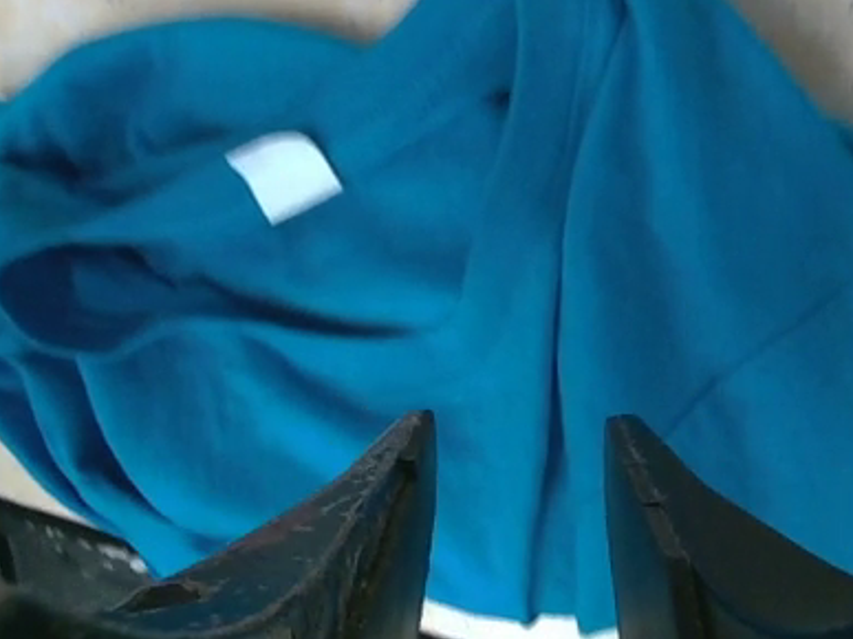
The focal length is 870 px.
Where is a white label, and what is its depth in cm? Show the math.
Position in the image: (283, 166)
Endpoints: (267, 138), (303, 211)
Span in pixels = sqrt((303 - 267)**2 + (211 - 138)**2) = 81 px
Physical span ~ 2.3 cm
Distance = focal length * physical span / span in pixels = 870 * 2.3 / 81 = 24.7 cm
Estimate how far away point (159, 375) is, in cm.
28.8
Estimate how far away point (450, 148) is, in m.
0.241
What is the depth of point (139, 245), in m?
0.277
